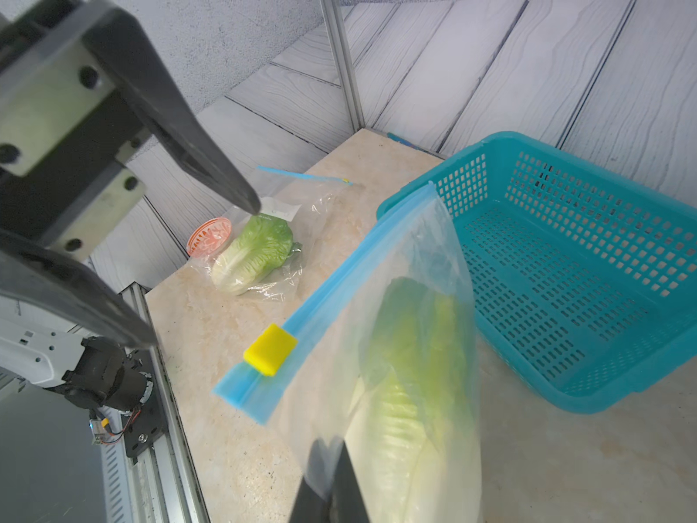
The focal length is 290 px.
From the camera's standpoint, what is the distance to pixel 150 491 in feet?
1.29

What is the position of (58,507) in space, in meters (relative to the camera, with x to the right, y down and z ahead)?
(-0.452, 0.356, 0.408)

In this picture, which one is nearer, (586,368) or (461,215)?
(586,368)

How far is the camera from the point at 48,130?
0.338ft

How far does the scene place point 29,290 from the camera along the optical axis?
9.3 cm

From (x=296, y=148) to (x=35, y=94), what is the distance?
704 millimetres

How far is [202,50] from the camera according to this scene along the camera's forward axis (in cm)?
56.1

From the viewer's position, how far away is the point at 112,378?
0.42m

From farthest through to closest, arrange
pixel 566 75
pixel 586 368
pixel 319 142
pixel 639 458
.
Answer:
1. pixel 319 142
2. pixel 566 75
3. pixel 586 368
4. pixel 639 458

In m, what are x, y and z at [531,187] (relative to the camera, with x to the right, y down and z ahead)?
(0.279, -0.104, 0.473)

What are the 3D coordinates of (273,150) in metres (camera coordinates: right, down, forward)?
(-0.189, -0.256, 0.734)

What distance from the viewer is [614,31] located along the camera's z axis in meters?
0.38

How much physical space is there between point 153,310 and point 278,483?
1.484 feet

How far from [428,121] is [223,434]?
0.68 meters

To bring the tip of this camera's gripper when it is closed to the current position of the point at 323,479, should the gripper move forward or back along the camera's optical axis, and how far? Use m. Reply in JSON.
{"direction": "back", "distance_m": 0.024}

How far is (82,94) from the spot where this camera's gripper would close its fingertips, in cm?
14.9

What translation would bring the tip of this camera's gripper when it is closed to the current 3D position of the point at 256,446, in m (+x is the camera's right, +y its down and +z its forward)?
(-0.128, 0.192, 0.307)

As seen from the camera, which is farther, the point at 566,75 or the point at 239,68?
the point at 239,68

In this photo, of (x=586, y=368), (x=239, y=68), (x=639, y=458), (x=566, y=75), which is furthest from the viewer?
(x=239, y=68)

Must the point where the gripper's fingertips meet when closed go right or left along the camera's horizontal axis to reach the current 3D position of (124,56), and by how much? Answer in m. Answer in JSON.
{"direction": "left", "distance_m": 0.076}

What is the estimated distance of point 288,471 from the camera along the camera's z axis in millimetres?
372

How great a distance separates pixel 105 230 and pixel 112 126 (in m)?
0.05

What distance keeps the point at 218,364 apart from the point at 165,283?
0.28 metres

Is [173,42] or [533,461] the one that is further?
[173,42]

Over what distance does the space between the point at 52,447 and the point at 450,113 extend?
3.070ft

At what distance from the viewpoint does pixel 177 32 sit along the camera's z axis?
1.720ft

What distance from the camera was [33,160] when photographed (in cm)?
10.3
